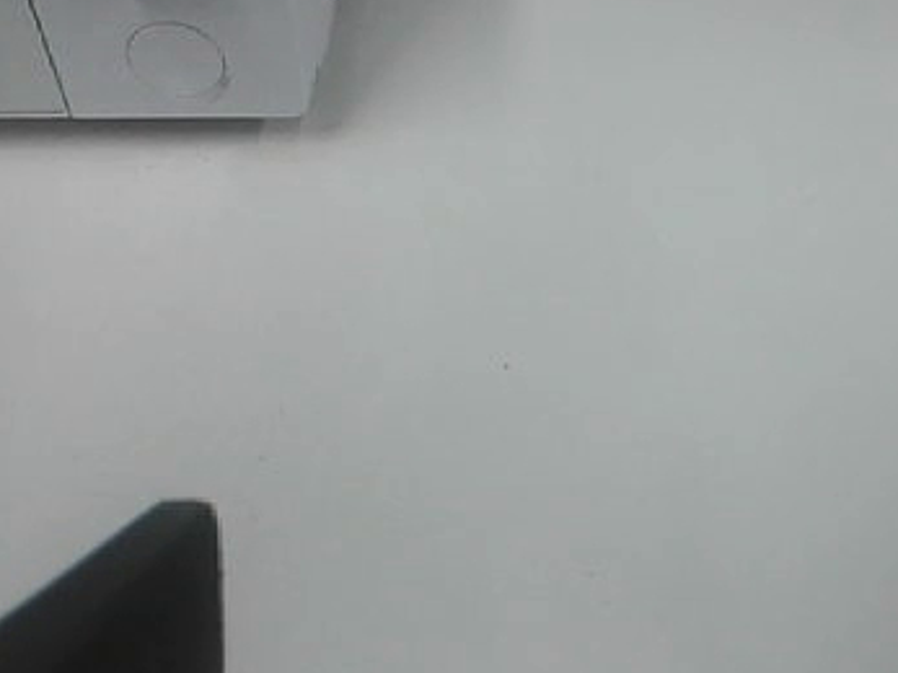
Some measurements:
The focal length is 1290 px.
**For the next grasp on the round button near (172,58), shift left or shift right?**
Left

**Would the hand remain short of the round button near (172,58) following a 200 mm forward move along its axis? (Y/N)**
Y

